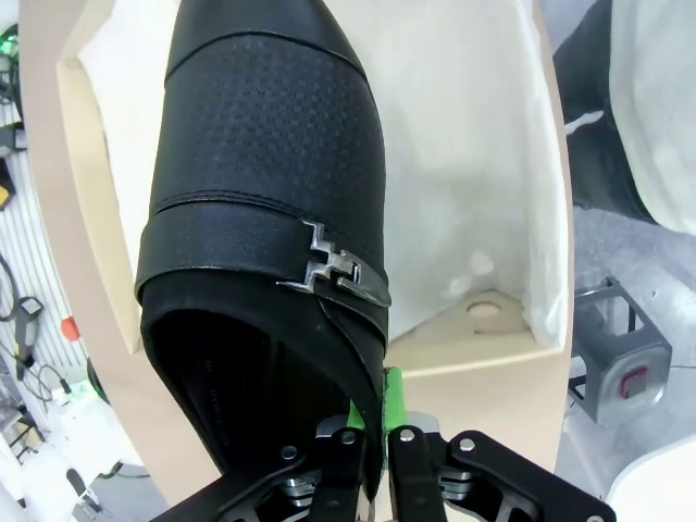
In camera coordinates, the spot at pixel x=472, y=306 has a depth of 0.332 meters.
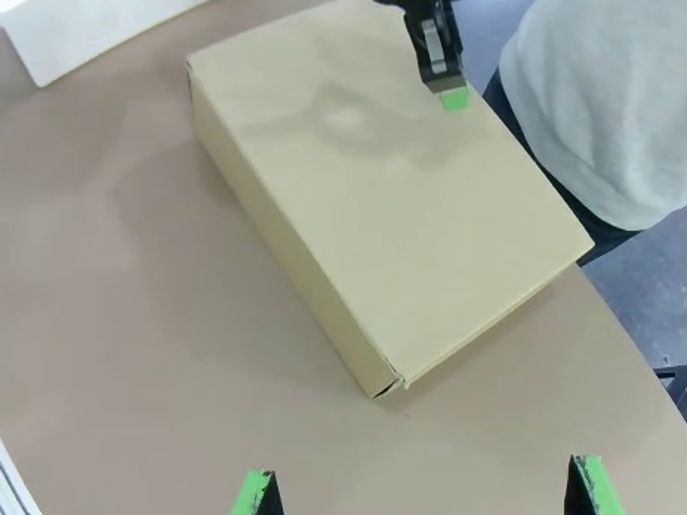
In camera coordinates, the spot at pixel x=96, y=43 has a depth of 0.565 meters.
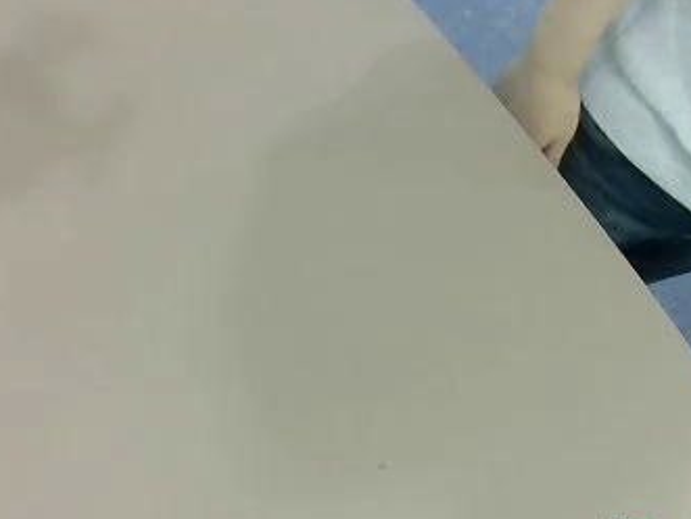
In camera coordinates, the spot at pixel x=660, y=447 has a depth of 0.522 meters.
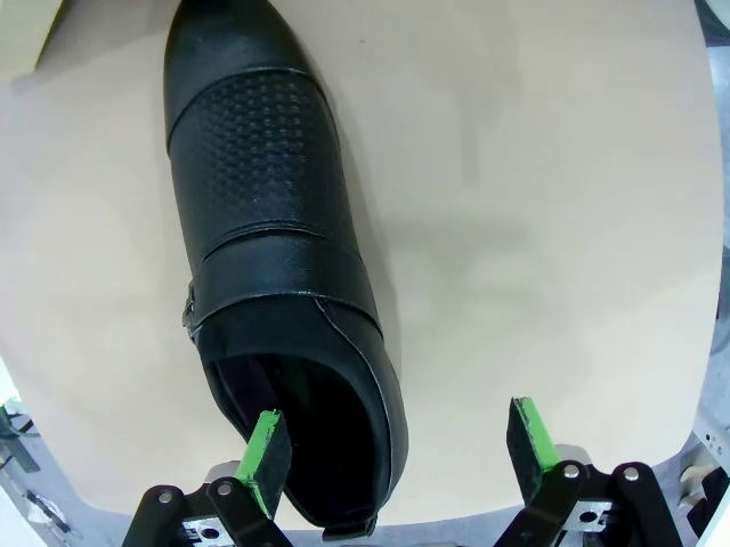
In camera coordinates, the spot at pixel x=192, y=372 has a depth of 0.256 meters.
